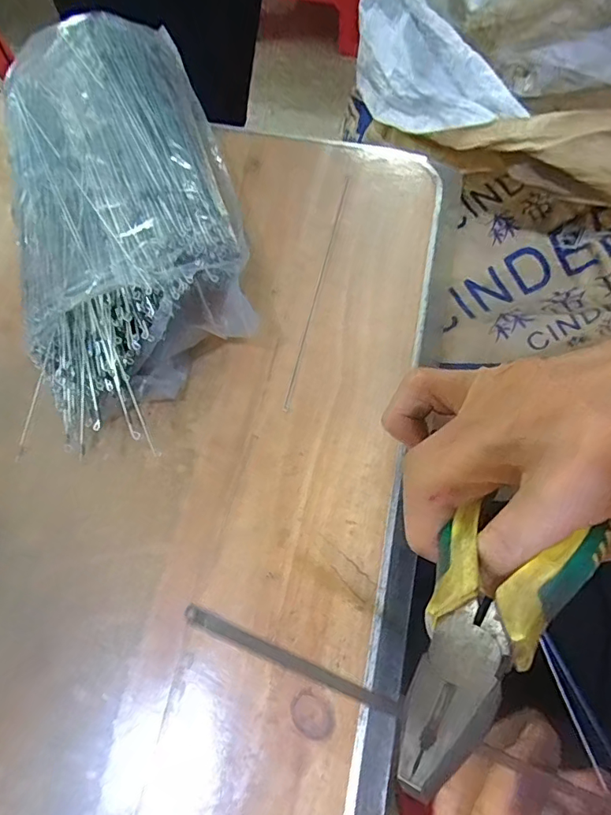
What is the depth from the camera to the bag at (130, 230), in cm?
27.4
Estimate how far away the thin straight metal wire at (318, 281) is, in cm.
28.7
